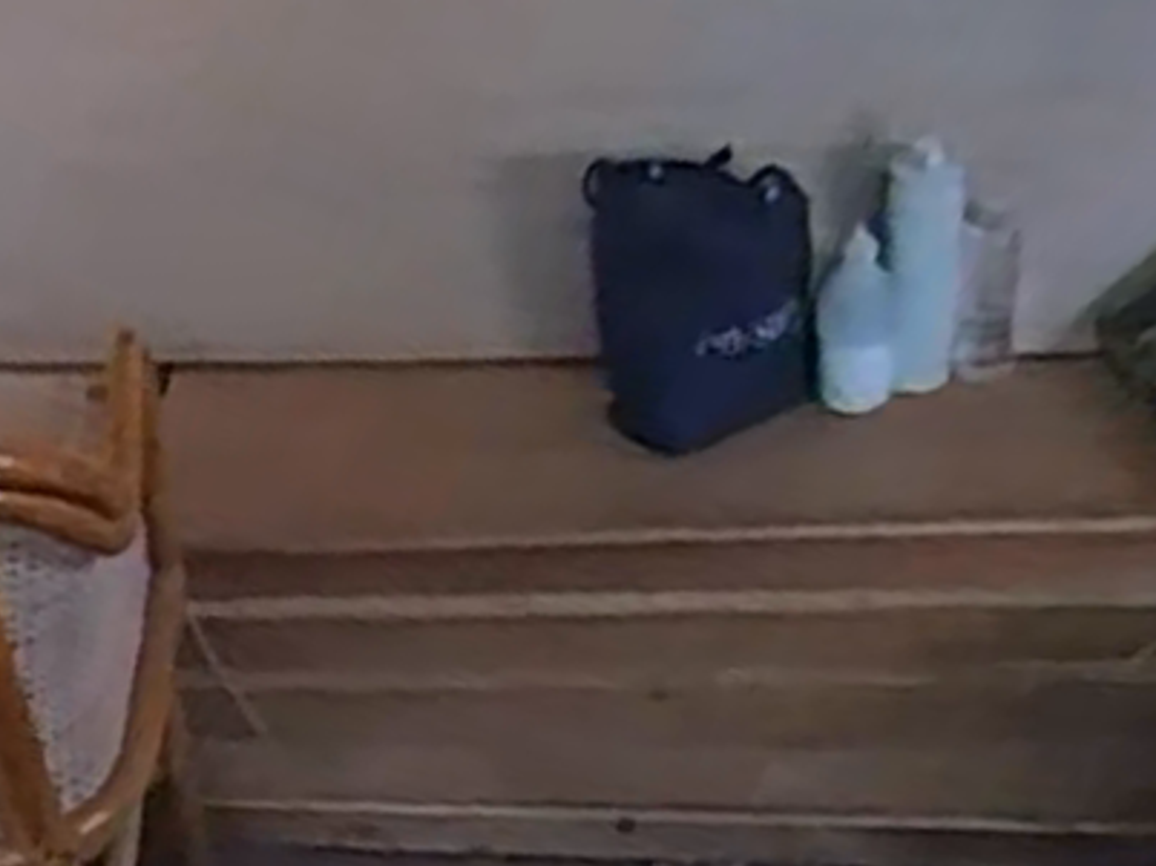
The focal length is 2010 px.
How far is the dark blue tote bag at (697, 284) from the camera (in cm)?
184.0
